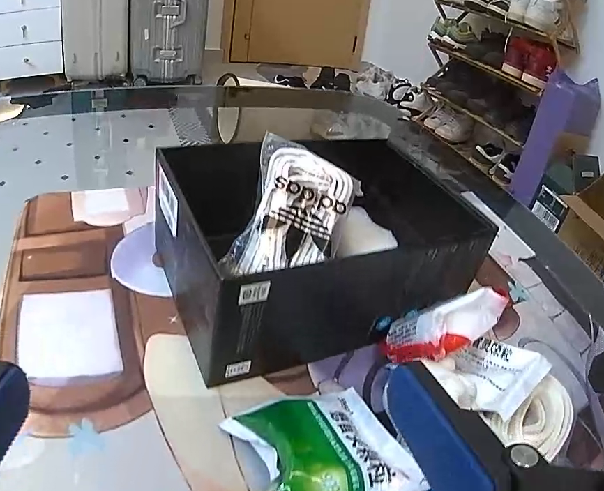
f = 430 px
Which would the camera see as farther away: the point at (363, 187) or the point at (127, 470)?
The point at (363, 187).
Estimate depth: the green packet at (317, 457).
~14.6cm.
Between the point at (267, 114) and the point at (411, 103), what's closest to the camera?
The point at (267, 114).
